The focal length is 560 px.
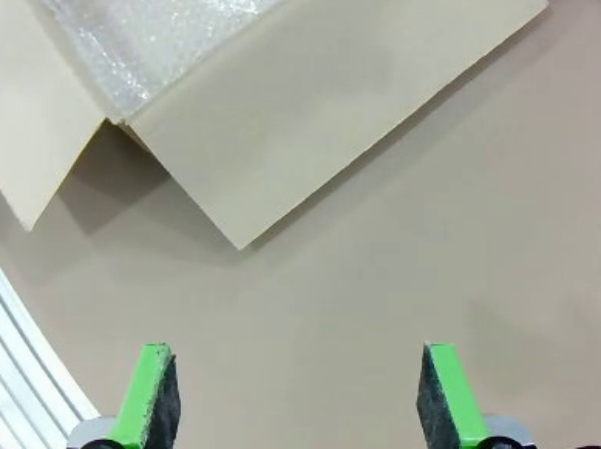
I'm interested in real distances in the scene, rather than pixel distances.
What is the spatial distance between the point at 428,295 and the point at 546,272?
99 millimetres

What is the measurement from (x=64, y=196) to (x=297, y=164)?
21.0 centimetres

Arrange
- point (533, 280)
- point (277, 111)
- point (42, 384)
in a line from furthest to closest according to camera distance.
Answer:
point (42, 384)
point (533, 280)
point (277, 111)

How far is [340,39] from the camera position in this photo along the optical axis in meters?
0.381

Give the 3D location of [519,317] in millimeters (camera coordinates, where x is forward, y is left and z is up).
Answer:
(413, -173, -74)

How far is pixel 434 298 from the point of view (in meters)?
0.421

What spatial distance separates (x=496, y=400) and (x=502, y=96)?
0.252 m

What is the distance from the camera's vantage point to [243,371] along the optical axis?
423mm

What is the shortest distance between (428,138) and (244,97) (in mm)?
157

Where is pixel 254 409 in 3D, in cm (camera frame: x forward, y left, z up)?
(41.8, 3.7, -14.4)

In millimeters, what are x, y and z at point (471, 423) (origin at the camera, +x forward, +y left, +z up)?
(103, -34, -40)

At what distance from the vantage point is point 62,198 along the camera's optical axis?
0.455 meters

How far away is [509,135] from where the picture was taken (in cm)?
43.7

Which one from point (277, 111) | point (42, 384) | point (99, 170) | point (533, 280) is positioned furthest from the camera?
point (42, 384)

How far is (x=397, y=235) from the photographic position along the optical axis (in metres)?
0.430

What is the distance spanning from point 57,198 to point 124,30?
0.524 ft

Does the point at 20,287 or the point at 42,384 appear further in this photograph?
the point at 42,384

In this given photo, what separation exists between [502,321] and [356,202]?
0.492 feet

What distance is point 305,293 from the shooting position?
42.8 centimetres

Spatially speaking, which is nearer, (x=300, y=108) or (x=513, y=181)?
(x=300, y=108)

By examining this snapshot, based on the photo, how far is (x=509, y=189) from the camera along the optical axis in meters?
0.430

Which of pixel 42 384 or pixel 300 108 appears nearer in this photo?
pixel 300 108

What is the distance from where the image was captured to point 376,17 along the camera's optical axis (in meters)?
0.384
